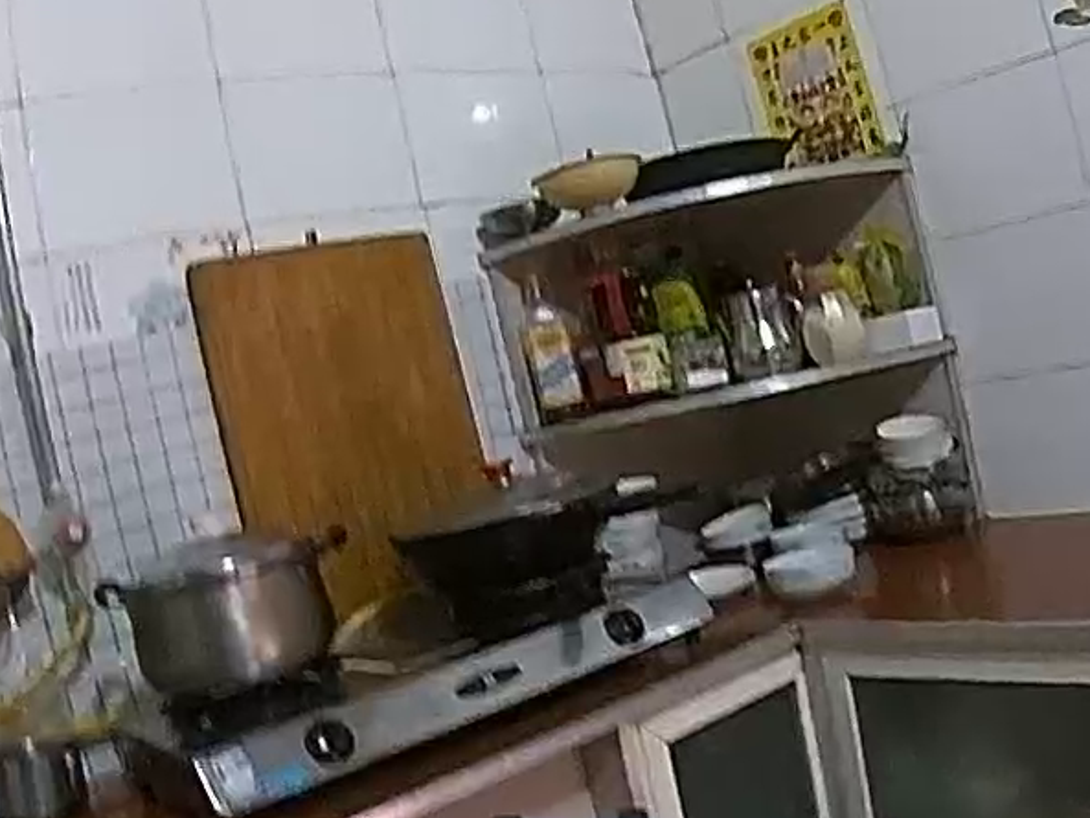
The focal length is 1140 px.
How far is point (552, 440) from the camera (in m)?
1.943
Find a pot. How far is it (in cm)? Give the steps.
Pixel: (225, 614)
Edges: (213, 537), (250, 685)
Size in pixels = √((250 - 213)² + (685 - 537)²) = 153 px
Actual size ≈ 17.2 cm
Distance from the camera = focal length · actual size / size in pixels = 1140 · 17.2 / 153 = 128.2 cm
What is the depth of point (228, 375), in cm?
162.5
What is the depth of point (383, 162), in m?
1.824
